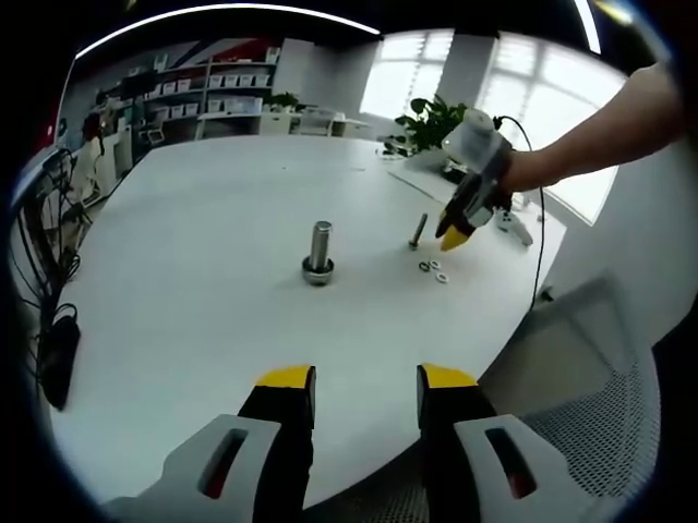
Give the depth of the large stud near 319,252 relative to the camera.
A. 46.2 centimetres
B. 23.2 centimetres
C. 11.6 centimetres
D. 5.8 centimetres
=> B
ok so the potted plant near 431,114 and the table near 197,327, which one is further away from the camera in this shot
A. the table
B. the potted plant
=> B
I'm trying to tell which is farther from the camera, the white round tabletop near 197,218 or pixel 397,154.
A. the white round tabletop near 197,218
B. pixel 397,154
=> B
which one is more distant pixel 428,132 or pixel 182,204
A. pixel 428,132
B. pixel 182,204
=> A
